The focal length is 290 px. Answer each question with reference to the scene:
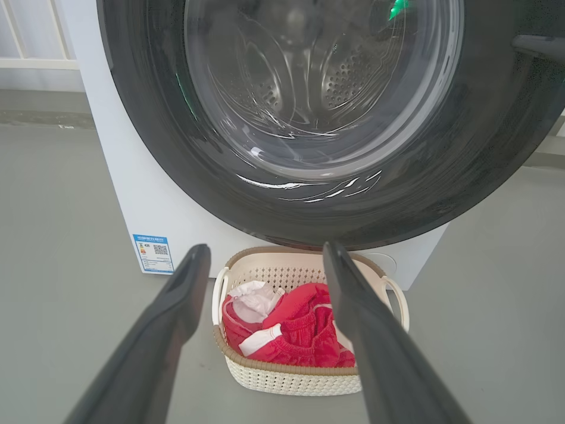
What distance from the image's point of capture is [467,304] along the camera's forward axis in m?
0.68

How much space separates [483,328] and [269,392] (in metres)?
0.49

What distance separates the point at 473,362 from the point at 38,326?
811mm

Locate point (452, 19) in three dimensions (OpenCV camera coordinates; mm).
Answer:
(200, -227, 351)

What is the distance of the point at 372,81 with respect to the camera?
41.6cm

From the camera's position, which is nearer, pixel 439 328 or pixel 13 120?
pixel 439 328

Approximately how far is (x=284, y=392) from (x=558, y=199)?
1.31 metres

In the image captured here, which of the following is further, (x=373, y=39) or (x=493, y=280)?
(x=493, y=280)

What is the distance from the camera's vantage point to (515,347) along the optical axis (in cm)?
60.6

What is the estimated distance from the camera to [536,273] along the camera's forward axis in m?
0.81

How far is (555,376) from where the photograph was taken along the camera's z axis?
1.860 feet

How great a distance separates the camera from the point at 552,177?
126.2 cm

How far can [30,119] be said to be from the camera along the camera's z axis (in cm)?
94.0

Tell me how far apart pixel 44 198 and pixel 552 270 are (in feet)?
4.60

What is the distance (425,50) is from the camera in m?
0.38

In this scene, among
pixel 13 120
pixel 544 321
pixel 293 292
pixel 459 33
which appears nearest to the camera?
pixel 459 33

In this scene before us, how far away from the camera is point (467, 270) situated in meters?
0.77

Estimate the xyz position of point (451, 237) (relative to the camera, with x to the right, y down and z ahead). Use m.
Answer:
(0.491, 0.076, 0.858)

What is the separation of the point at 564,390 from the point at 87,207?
111.2 cm

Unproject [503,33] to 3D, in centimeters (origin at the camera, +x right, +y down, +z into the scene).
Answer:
(24.8, -20.1, 33.3)

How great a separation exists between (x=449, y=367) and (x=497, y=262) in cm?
41.5

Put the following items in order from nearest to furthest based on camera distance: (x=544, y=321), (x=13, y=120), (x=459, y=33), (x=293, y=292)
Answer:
(x=459, y=33) → (x=293, y=292) → (x=544, y=321) → (x=13, y=120)

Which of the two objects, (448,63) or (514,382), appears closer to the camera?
(448,63)
